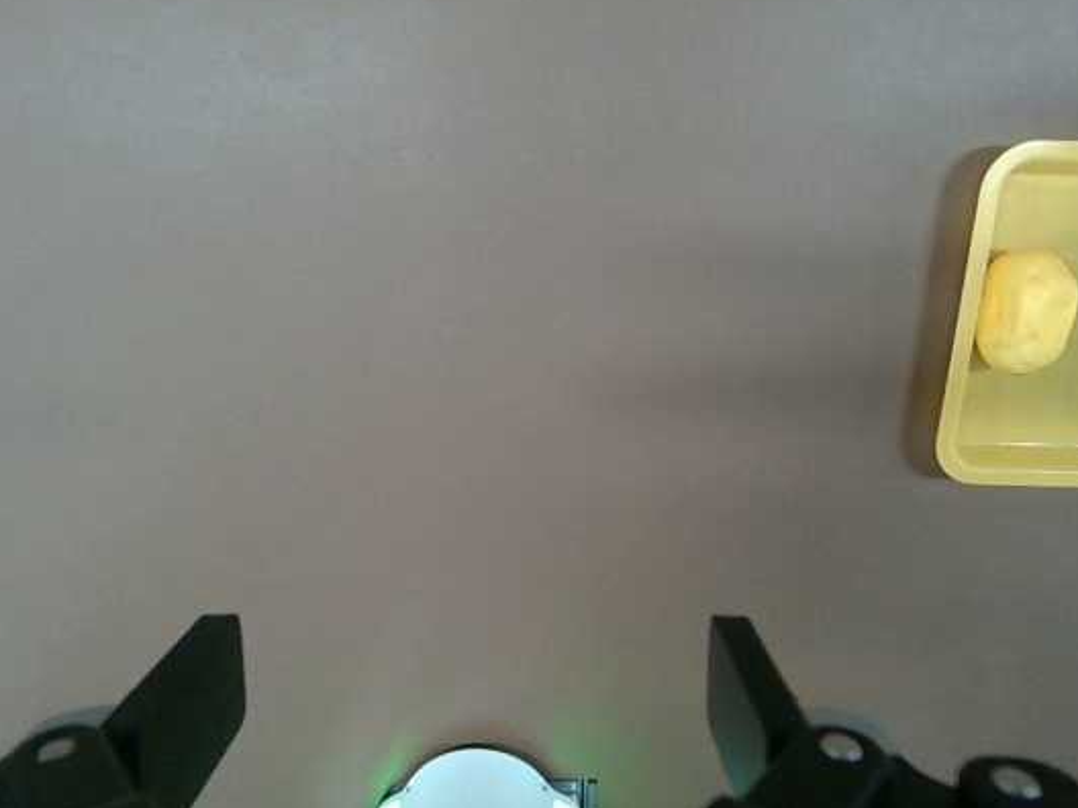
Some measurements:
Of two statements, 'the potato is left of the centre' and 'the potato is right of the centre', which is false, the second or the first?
The first.
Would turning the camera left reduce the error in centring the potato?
No.
